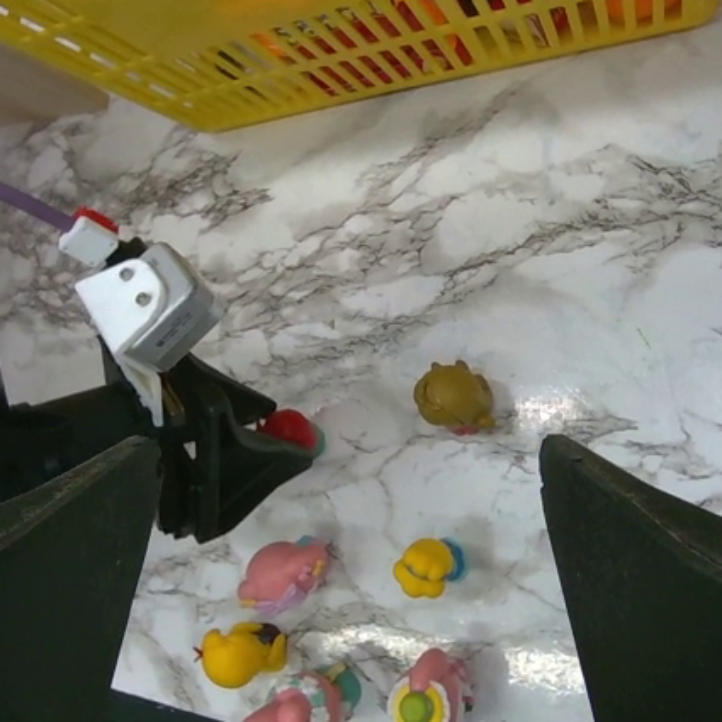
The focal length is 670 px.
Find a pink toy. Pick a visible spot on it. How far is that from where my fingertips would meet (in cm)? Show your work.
Where the fingertips would meet: at (345, 450), depth ≈ 14.9 cm
Pink toy: at (287, 571), depth ≈ 39.0 cm
Ahead = object depth - fingertip depth = 39.0 - 14.9 = 24.1 cm
Right of the fingertips ≈ -4.4 cm
Down from the fingertips ≈ 10.3 cm
Straight-line distance = sqrt(ahead^2 + right^2 + down^2) = sqrt(24.1^2 + (-4.4)^2 + 10.3^2) = 26.6 cm
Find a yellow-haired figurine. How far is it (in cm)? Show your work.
Position in the image: (235, 656)
Edge pixels: (202, 664), (287, 644)
Span in the image = sqrt((287 - 202)^2 + (664 - 644)^2) = 87 px
Actual span ≈ 5.5 cm
Depth = focal length * actual span / span in the image = 670 * 5.5 / 87 = 42.4 cm
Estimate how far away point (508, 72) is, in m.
0.431
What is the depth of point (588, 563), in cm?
11.5
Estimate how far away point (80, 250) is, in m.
0.286
